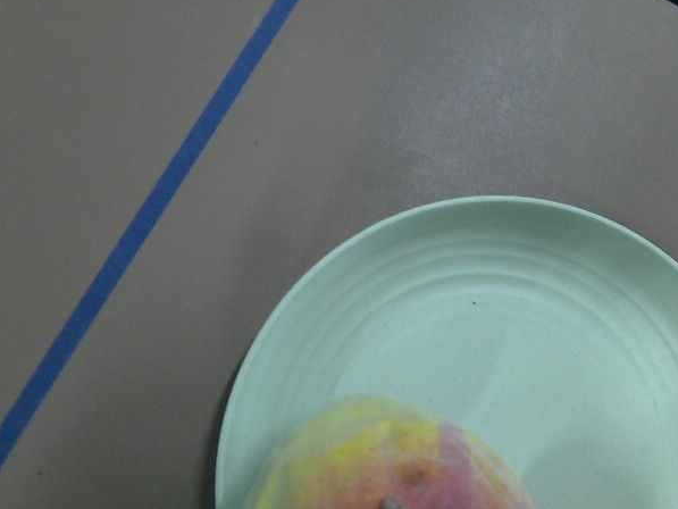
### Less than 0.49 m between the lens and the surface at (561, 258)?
Yes

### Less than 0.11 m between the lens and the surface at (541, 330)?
No

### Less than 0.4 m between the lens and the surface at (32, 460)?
Yes

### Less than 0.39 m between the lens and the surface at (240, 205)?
Yes

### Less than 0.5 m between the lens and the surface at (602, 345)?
Yes

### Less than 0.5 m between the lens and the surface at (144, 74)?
Yes

